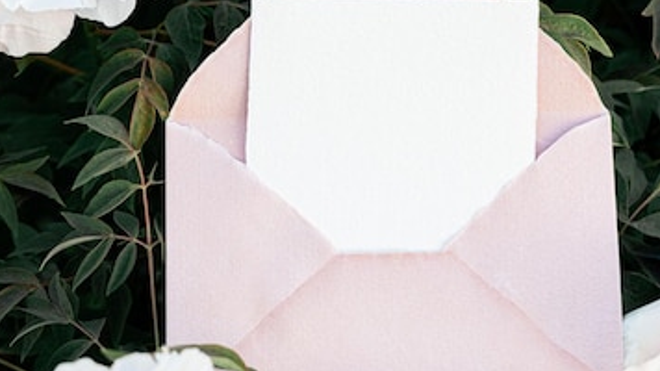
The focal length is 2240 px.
The picture puts the white paper at a depth of 89.8 centimeters.
The range from the camera to the surface at (410, 281) is 88.4 centimeters.
From the viewpoint, the surface at (623, 34) is farther than the surface at (290, 34) by approximately 19.7 centimeters.
Straight-line distance, the white paper @ (392, 110) to the pink envelope @ (403, 307): 7.9 centimeters.
